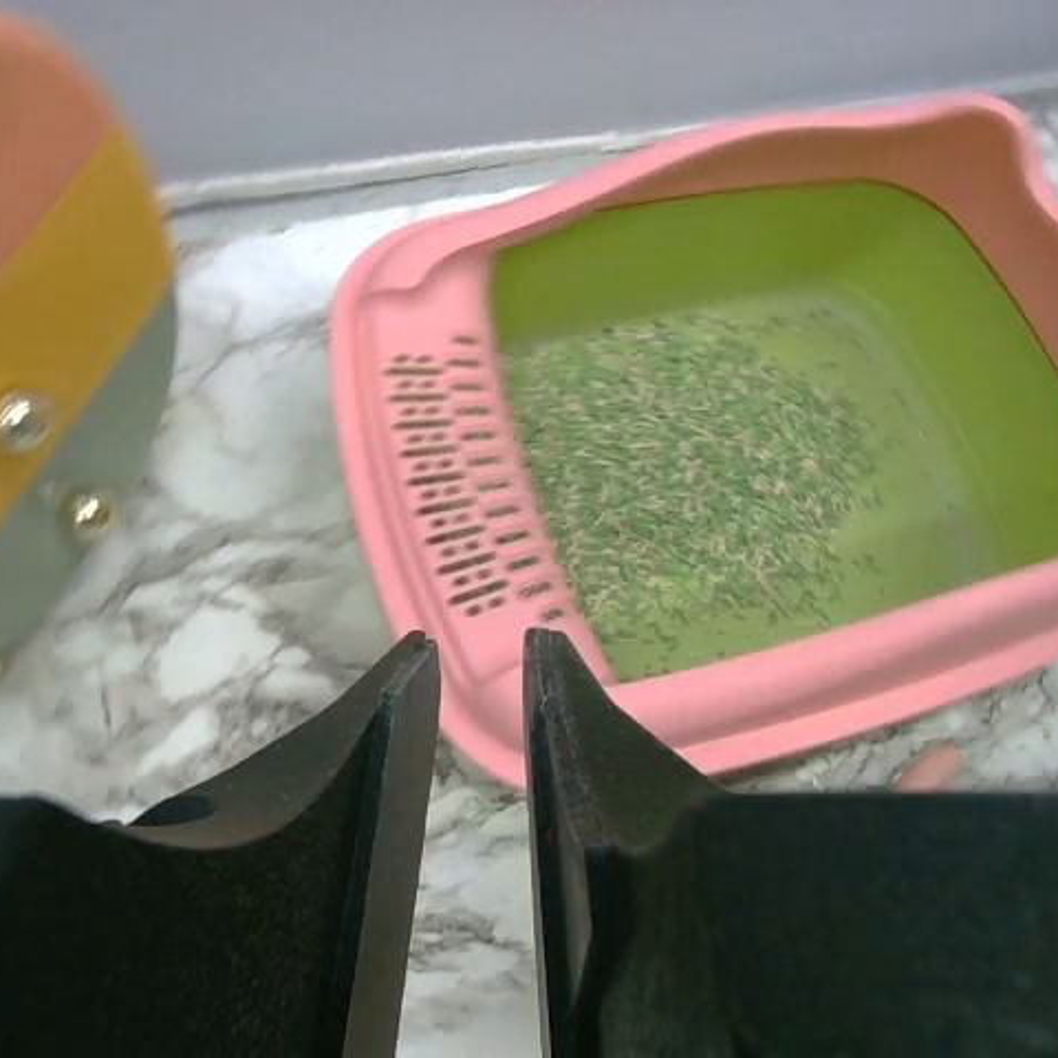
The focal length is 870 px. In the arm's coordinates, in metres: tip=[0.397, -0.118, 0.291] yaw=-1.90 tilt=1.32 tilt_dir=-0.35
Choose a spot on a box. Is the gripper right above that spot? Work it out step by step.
Box: at (911, 664)
Spot straight below the gripper: (442, 833)
Error right in the image ≈ 0.174 m
Error up in the image ≈ 0.050 m
Image right, in the arm's axes = (cos(yaw), sin(yaw)) = (cos(-1.90), sin(-1.90)) = (-0.323, -0.946)
Image up, in the arm's axes = (-sin(yaw), cos(yaw)) = (0.946, -0.323)
Move = error right × image right + error up × image up = 0.174 × (-0.323, -0.946) + 0.050 × (0.946, -0.323) = (-0.009, -0.181) m
Goal = tip + move = (0.397, -0.118) + (-0.009, -0.181) = (0.388, -0.299) m
Distance to move = √((-0.009)² + (-0.181)²) = 0.181 m
Lined up (within 0.02 m)? 0.181 ≥ 0.02, so no
